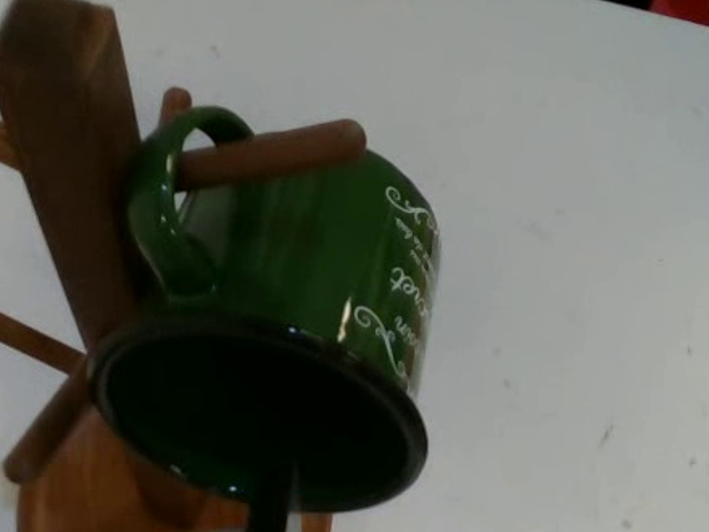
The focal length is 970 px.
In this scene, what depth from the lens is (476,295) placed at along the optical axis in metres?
0.550

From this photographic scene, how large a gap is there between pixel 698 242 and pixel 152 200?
1.400 ft

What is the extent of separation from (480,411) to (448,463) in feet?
0.114

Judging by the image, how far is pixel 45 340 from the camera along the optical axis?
0.340 m

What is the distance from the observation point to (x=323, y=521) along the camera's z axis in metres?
0.467

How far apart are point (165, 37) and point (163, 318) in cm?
45.4

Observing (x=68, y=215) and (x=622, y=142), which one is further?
(x=622, y=142)

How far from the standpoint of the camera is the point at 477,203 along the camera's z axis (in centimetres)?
58.6

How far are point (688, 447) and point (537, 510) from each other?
3.49 inches

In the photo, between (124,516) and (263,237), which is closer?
(263,237)

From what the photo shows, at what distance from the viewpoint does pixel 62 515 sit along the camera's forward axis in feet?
1.514

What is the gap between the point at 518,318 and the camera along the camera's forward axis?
1.783ft

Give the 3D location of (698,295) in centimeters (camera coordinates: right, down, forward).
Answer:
(19.3, 1.7, 55.6)

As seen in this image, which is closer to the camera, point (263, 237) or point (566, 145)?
point (263, 237)

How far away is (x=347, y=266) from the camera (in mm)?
240

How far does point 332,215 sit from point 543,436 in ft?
0.972

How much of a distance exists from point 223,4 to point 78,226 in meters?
0.456

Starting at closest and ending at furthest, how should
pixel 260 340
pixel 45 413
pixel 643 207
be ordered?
pixel 260 340 < pixel 45 413 < pixel 643 207

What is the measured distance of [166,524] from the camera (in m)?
0.461

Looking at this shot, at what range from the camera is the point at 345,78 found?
0.636 meters

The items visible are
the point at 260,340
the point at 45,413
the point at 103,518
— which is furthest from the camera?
the point at 103,518

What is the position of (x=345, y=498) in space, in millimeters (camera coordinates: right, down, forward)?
(-2, 66, 273)

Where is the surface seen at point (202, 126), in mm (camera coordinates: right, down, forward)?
(-38, -35, 244)
